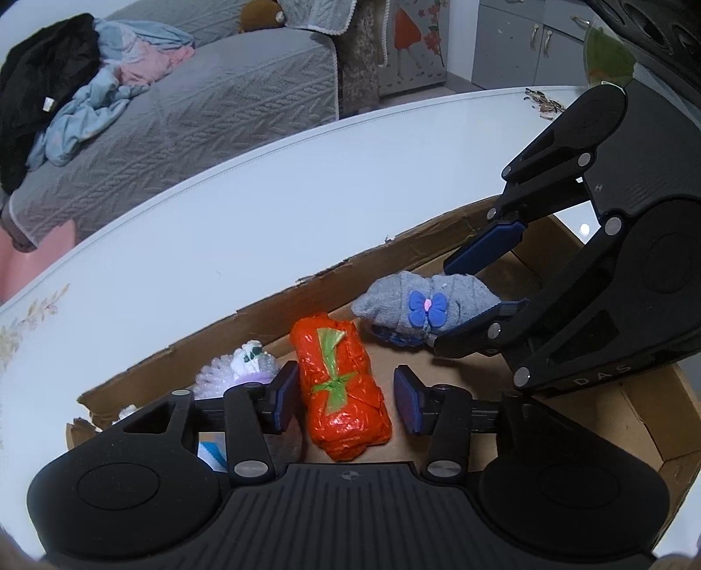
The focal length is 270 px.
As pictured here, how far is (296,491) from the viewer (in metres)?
0.05

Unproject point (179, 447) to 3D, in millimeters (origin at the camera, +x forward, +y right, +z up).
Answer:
(57, -48, -44)

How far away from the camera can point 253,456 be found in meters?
0.06

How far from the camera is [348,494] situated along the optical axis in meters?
0.05

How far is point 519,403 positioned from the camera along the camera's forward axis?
7.6 centimetres

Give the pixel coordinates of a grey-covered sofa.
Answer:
(219, 101)

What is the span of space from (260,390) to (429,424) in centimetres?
6.5

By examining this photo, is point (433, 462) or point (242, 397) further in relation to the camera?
point (242, 397)

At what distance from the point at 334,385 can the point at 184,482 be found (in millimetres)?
86

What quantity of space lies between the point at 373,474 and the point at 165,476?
0.177ft

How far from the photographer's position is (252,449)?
0.06 meters

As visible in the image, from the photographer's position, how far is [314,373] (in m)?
0.13

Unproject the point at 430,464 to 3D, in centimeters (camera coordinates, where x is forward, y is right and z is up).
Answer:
(5.7, 2.1, -4.3)

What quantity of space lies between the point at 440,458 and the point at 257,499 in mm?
46

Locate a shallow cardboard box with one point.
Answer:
(443, 246)

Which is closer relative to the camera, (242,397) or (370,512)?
(370,512)

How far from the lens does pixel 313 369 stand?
5.01 inches

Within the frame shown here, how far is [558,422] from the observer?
0.06 meters
